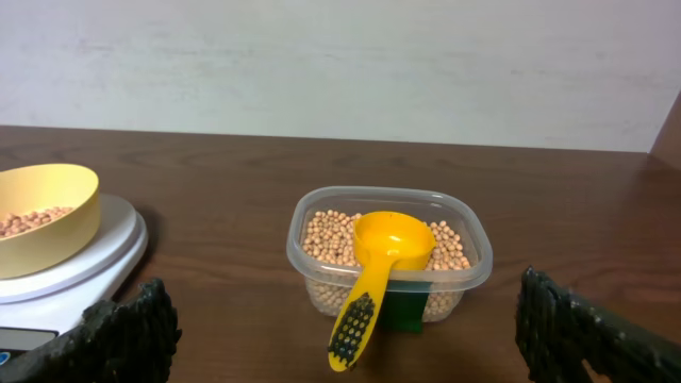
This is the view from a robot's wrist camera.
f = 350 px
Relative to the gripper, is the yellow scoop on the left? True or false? False.
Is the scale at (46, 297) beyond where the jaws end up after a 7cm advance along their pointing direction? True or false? True.
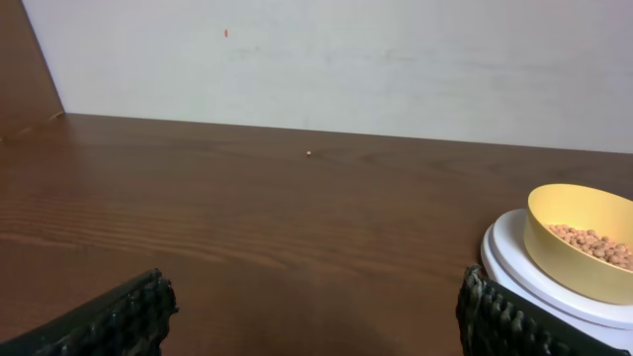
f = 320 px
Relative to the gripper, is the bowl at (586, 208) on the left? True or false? False.
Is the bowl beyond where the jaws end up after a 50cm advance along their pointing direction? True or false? False.
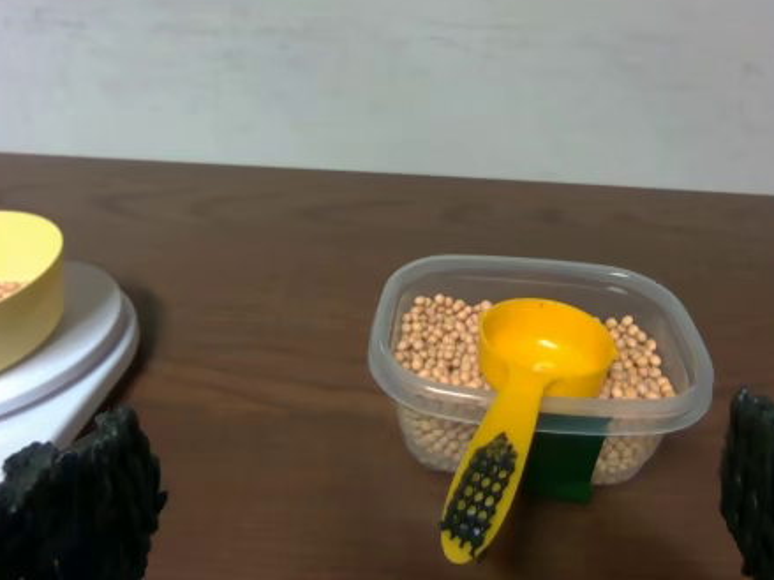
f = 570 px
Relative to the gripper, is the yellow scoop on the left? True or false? False.
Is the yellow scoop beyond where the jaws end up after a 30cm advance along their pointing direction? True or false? False.
